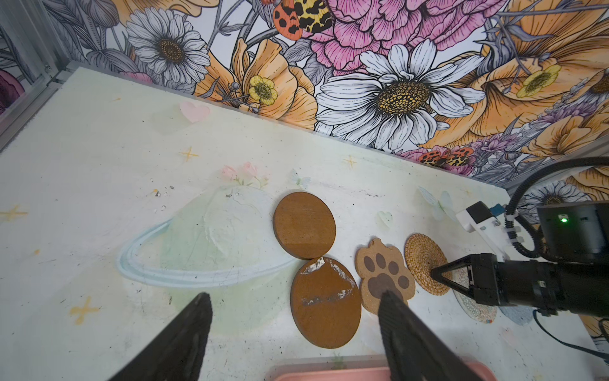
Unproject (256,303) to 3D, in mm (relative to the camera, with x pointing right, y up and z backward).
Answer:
(-53, -148, -282)

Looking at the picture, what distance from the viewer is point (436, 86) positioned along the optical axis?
1.400 feet

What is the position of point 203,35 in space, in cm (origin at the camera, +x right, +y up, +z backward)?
(-15.5, 23.1, -35.6)

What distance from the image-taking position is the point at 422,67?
397 mm

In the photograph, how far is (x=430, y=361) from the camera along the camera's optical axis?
0.062 metres

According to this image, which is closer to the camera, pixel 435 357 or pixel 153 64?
pixel 435 357

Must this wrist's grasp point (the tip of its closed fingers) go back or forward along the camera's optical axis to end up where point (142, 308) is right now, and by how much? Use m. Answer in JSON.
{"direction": "forward", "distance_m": 0.147}

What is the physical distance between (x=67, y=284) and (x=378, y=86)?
53.6 cm

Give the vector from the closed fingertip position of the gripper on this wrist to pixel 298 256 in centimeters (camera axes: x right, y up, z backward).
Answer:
(0.3, -5.2, -23.1)

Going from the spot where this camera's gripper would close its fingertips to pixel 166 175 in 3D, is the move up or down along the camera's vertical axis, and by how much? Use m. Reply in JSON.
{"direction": "up", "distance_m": 0.063}

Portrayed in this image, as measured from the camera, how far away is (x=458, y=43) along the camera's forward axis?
1.189ft

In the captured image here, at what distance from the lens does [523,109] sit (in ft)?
1.548

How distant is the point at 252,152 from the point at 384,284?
0.316 metres

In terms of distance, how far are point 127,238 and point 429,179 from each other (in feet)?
2.086

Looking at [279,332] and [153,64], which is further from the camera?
[153,64]

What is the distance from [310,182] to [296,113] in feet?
0.532

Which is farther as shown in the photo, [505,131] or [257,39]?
[505,131]

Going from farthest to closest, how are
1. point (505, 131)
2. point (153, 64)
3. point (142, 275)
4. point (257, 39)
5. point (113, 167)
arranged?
1. point (505, 131)
2. point (153, 64)
3. point (257, 39)
4. point (113, 167)
5. point (142, 275)

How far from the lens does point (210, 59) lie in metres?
0.389

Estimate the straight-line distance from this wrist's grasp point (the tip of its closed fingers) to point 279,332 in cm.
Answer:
22.4

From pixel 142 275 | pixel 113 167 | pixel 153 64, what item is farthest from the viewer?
pixel 153 64

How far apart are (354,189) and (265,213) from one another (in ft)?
0.658

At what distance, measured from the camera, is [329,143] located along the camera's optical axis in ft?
1.607

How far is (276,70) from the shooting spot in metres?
0.402

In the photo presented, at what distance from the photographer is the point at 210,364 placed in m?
0.238

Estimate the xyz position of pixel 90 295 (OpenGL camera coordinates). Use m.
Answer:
(-0.223, -0.114, -0.231)

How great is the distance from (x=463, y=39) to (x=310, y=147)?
313 millimetres
